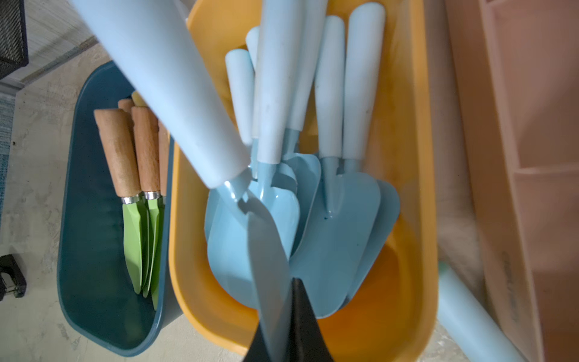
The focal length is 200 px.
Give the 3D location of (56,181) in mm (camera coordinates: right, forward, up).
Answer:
(-439, 388, -3)

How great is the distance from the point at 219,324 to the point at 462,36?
0.235 m

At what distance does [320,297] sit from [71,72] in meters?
0.571

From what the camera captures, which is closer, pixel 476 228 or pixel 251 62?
pixel 476 228

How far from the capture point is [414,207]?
0.331ft

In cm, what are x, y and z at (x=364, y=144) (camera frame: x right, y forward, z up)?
(5.9, 15.4, 2.4)

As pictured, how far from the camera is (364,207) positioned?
133 millimetres

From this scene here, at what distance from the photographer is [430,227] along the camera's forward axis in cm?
8.9

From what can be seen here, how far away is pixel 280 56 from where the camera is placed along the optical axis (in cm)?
13.6

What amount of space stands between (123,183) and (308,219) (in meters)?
0.193

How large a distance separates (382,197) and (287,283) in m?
0.084

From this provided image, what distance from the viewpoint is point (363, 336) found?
114 mm

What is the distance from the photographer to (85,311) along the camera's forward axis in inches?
8.23

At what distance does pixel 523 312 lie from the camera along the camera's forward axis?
94 mm

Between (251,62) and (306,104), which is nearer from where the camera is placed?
(306,104)

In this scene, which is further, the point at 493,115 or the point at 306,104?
the point at 306,104

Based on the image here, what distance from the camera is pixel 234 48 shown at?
19.4cm
